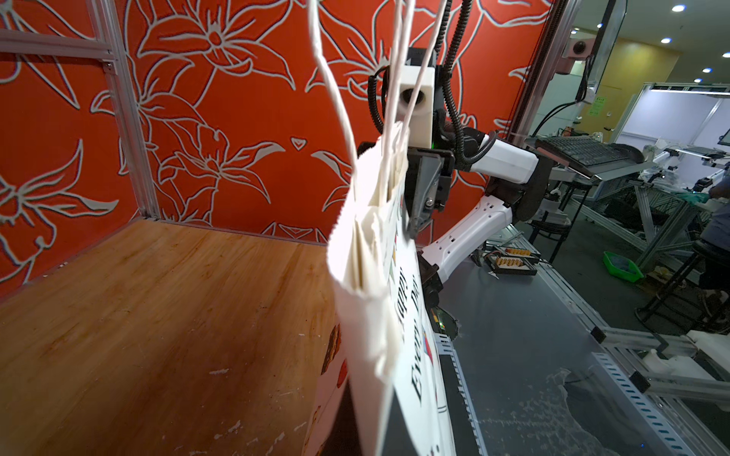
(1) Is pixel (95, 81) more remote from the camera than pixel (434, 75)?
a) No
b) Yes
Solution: b)
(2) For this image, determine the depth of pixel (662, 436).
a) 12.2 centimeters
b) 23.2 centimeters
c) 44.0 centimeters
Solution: c)
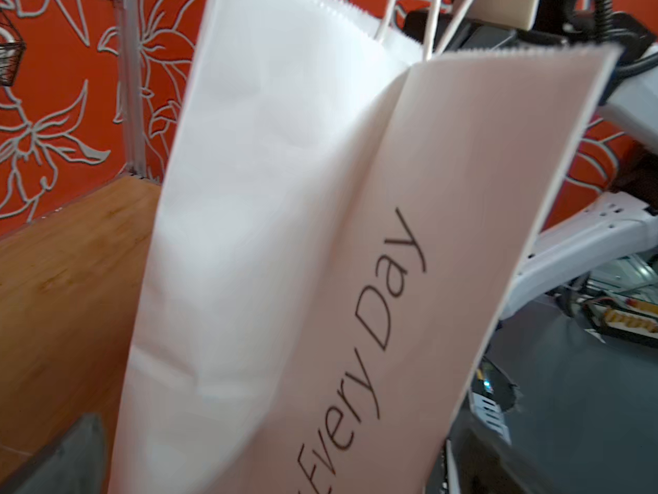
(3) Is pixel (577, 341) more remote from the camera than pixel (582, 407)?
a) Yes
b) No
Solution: a)
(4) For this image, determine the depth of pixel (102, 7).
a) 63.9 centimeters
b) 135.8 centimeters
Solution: a)
